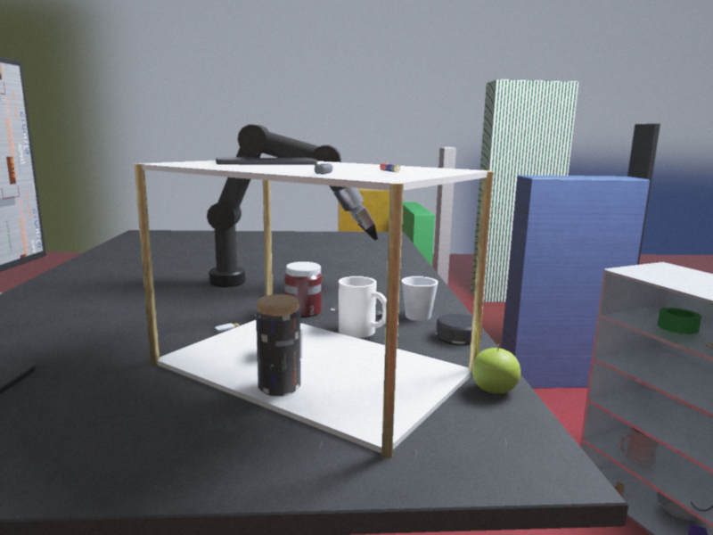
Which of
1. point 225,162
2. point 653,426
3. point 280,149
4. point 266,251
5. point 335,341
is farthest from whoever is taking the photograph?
point 653,426

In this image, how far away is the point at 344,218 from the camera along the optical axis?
407.1 cm

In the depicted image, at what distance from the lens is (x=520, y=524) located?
556 mm

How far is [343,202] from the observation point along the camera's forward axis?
1249 mm

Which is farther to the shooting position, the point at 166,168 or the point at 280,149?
the point at 280,149

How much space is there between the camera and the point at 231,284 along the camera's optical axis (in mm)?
1305

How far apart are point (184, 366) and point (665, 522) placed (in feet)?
5.497

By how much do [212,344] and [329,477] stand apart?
1.375ft

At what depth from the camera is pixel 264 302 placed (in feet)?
2.401

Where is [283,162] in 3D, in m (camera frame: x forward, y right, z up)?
(0.819, -0.112, 0.162)

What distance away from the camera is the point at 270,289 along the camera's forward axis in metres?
1.070

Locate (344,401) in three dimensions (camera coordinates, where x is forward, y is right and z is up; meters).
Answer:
(0.743, -0.017, -0.188)

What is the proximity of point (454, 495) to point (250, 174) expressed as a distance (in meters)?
0.444

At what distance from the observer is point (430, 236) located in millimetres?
3298

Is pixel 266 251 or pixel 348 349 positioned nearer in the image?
pixel 348 349

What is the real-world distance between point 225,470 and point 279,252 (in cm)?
113.2

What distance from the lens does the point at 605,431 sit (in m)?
1.932
